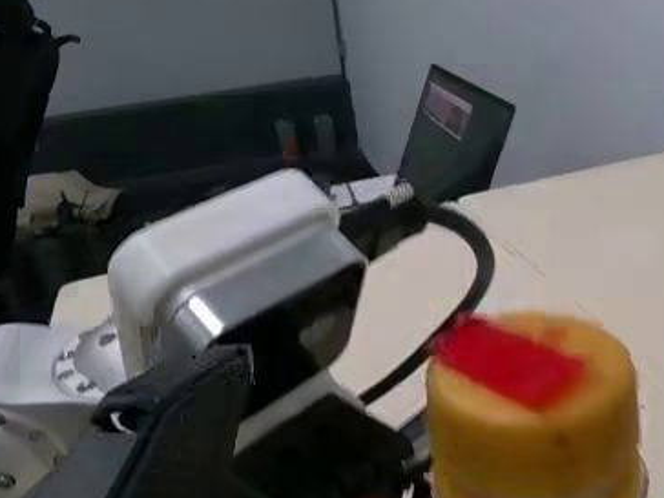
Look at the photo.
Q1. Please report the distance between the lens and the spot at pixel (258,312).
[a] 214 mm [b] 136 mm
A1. b

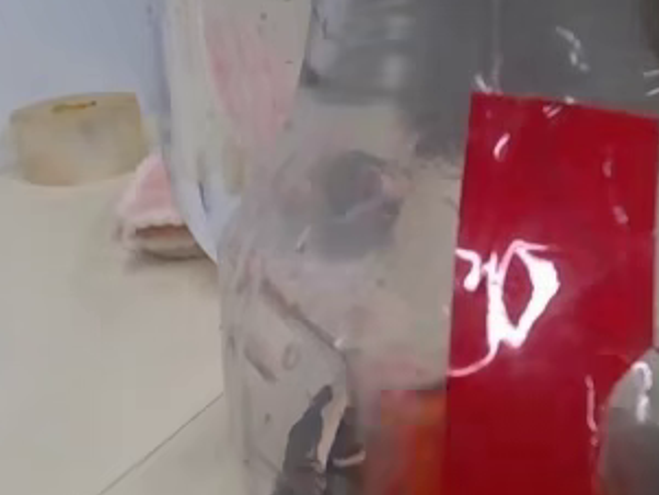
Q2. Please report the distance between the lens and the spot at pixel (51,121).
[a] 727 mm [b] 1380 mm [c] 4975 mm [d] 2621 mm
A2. a

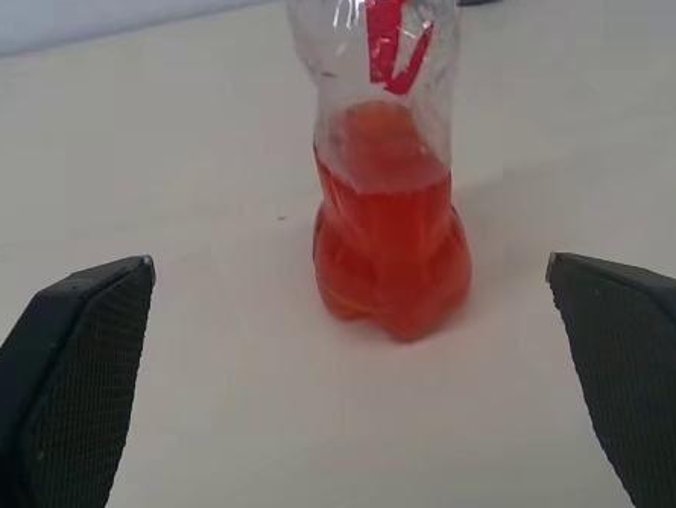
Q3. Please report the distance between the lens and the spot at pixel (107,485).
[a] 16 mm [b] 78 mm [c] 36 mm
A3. b

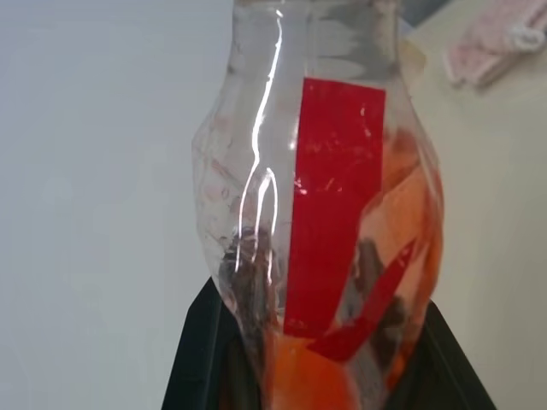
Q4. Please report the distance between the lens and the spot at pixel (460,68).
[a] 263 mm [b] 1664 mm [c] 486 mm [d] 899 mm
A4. c

